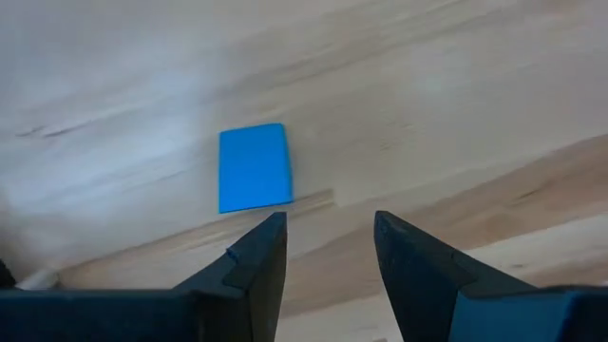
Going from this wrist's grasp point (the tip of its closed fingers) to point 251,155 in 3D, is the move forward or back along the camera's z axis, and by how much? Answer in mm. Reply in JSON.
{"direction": "forward", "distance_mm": 27}

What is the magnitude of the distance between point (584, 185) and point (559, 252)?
0.04 metres

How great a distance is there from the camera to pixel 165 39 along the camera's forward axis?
0.13m

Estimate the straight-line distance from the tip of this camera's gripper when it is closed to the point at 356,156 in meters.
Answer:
0.05

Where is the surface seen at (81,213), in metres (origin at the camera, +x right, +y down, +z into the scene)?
(-0.113, 0.020, 0.153)

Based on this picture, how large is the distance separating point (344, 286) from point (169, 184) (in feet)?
0.35

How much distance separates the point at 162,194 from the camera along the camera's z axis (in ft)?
0.50

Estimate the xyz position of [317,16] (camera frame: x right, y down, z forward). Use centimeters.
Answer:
(0.5, -6.8, 13.2)

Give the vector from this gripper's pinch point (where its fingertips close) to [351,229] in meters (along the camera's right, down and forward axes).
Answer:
(0.014, 0.010, 0.052)

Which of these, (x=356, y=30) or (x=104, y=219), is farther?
(x=104, y=219)

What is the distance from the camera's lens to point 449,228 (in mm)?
164

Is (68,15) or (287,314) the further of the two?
(287,314)

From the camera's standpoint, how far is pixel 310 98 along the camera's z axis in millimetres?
142

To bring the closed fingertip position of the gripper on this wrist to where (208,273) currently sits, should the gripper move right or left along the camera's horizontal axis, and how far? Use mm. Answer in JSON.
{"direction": "left", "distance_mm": 30}

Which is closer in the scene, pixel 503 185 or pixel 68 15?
pixel 68 15

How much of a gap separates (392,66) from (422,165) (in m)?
0.05

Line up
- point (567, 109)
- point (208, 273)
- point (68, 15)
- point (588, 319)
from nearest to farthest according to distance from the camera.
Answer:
point (588, 319), point (208, 273), point (68, 15), point (567, 109)

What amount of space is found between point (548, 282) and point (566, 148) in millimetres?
80

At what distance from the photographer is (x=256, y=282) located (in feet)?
0.21

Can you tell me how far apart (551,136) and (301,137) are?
0.409ft

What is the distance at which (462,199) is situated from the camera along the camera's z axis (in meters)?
0.16

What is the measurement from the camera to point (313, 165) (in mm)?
151

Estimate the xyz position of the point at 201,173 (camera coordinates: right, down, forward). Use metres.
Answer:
(-0.051, 0.000, 0.150)

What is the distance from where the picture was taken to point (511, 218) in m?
0.16

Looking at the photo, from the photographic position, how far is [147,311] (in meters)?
0.04

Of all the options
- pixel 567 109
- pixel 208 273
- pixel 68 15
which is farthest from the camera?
pixel 567 109

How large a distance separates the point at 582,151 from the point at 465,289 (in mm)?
152
